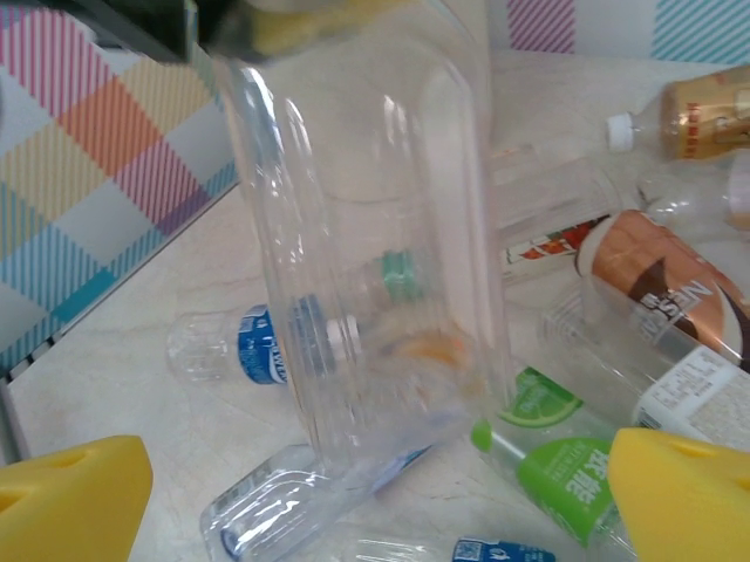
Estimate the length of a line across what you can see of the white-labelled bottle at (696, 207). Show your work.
Actual size ≈ 5.7 cm
Endpoints: (693, 160), (699, 242)
Apparent size = √((699 − 693)² + (242 − 160)²) = 82 px
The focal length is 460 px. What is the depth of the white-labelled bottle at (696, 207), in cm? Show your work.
Distance from the camera = focal length × actual size ÷ apparent size = 460 × 5.7 ÷ 82 = 32.0 cm
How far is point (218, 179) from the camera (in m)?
0.686
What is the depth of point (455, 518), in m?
0.276
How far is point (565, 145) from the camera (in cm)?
37.1
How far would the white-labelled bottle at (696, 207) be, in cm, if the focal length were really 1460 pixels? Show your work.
Distance from the camera = focal length × actual size ÷ apparent size = 1460 × 5.7 ÷ 82 = 101.5 cm
